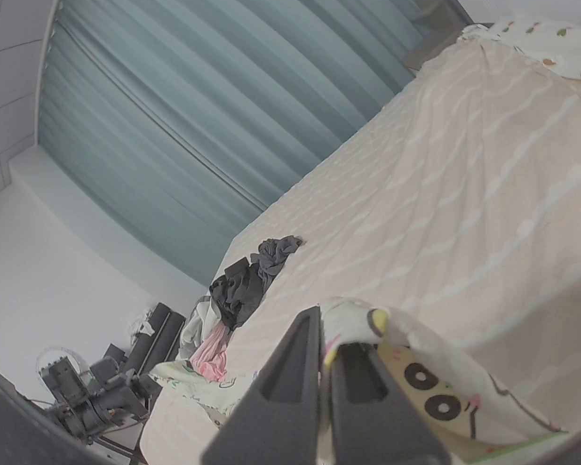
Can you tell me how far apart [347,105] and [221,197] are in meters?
1.20

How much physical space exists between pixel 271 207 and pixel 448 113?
1196mm

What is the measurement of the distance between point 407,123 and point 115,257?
9.702 ft

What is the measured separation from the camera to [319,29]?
982 millimetres

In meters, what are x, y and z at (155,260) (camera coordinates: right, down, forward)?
(-1.569, 0.372, 2.694)

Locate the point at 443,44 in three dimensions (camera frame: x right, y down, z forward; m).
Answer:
(0.667, -0.796, 0.727)

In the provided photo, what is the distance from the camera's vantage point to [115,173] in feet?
6.65

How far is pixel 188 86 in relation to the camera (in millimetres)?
1340

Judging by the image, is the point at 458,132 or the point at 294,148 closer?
the point at 458,132

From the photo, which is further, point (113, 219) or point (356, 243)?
point (113, 219)

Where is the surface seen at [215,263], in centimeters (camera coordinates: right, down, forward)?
(-79.7, 34.3, 258.5)

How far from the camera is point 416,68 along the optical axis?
0.95 m

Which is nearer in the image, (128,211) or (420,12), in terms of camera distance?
(420,12)

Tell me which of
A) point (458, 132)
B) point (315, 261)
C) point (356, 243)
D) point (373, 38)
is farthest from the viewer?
point (373, 38)

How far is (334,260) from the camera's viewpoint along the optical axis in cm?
59.1

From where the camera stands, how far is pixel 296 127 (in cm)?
139.6

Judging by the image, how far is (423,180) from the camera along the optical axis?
0.44 metres

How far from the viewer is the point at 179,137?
1.61 metres

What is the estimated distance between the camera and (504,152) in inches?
9.12

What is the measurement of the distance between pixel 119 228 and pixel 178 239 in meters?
0.82

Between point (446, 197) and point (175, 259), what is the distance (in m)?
2.86

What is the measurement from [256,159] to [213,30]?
870 millimetres

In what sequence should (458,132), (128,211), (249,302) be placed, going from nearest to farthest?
(458,132), (249,302), (128,211)
